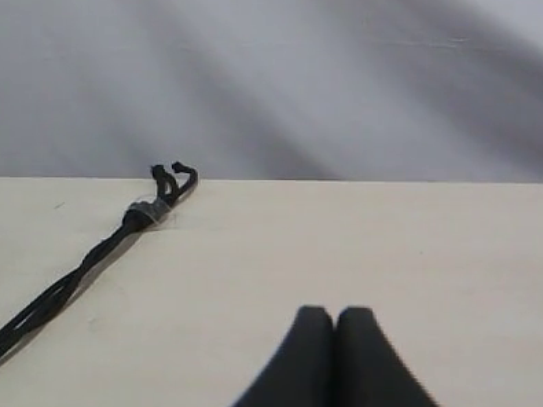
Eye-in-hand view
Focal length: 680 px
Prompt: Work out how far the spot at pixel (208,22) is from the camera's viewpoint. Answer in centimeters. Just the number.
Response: 101.3

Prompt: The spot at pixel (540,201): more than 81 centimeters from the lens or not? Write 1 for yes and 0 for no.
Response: 0

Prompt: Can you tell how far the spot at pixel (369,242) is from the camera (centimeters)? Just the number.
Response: 59.6

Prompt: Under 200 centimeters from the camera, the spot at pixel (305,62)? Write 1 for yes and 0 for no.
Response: 1

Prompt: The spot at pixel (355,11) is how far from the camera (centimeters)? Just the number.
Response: 94.0

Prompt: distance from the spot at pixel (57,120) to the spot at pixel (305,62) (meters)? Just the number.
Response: 0.452

